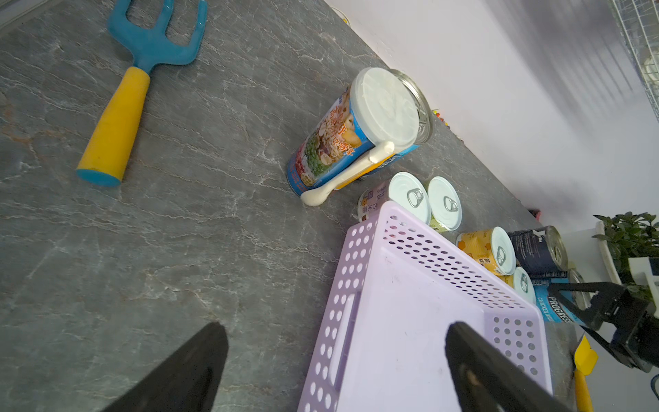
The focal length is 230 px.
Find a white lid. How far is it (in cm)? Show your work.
Position in the image: (383, 105)
Endpoints: (359, 72), (409, 146)
Span in pixels = √((409 - 359)² + (146 - 72)²) = 89 px
Real span ≈ 6.4 cm
Distance from the camera = focal length × real span / span in pixels = 230 × 6.4 / 89 = 16.5 cm
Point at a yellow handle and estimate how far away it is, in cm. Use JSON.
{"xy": [101, 166], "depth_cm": 17.2}
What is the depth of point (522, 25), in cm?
38.8
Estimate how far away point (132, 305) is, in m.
0.178
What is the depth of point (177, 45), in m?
0.242
